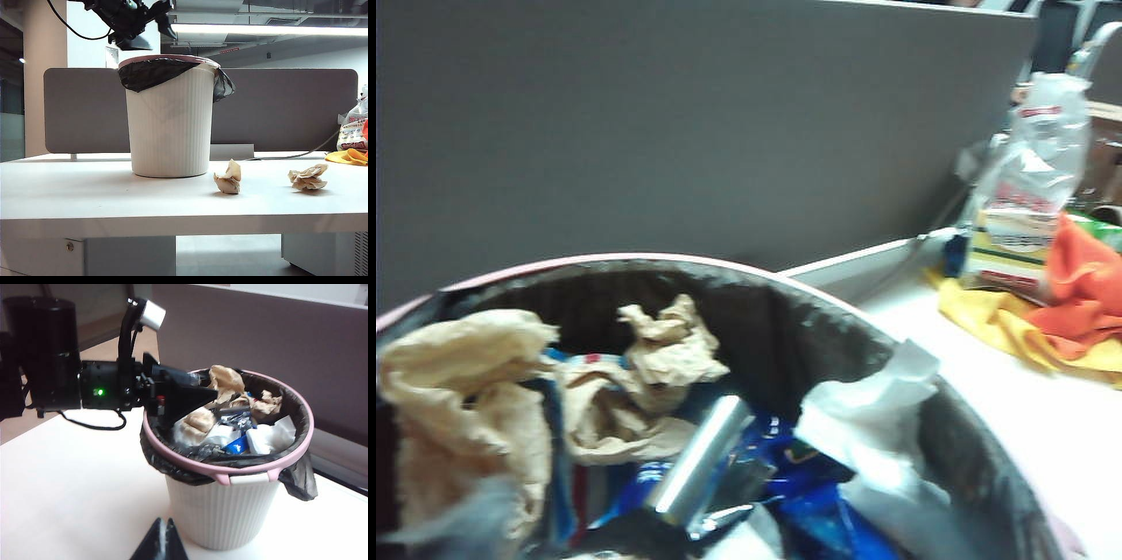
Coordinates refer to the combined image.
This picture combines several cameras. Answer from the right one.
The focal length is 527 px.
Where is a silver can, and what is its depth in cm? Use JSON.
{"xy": [702, 458], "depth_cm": 17.2}
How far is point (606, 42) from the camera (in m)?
0.410
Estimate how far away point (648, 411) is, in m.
0.229
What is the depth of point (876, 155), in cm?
66.8
